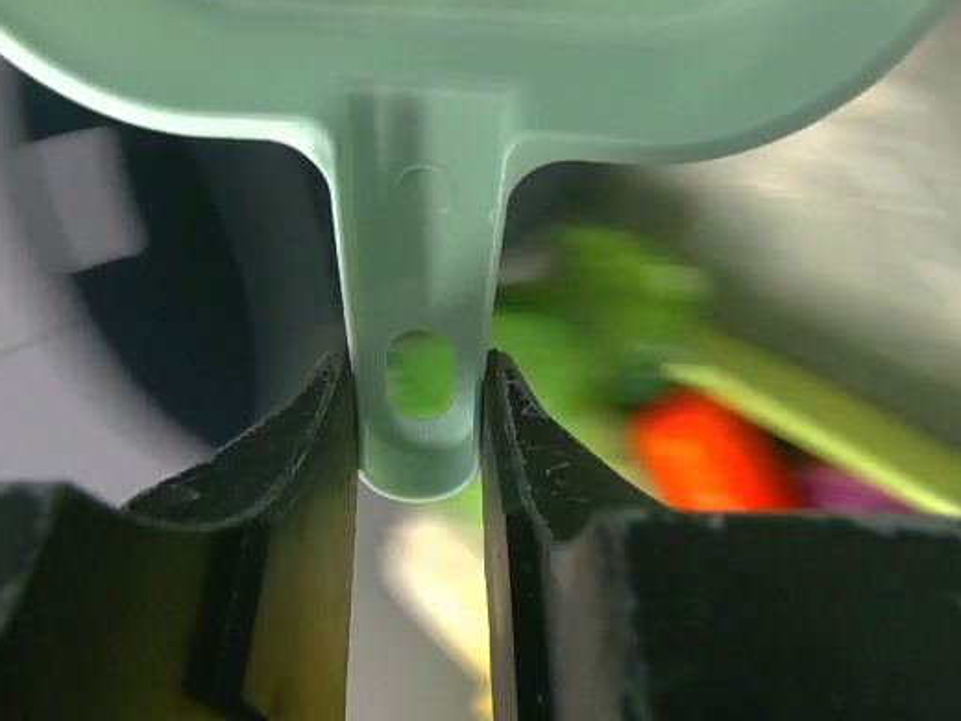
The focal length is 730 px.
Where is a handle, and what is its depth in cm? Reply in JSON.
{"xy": [418, 176], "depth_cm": 10.7}
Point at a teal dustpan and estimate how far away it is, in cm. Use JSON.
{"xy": [444, 13], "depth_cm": 11.7}
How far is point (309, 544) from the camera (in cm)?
8.2
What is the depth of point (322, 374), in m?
0.125
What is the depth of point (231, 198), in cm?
37.8
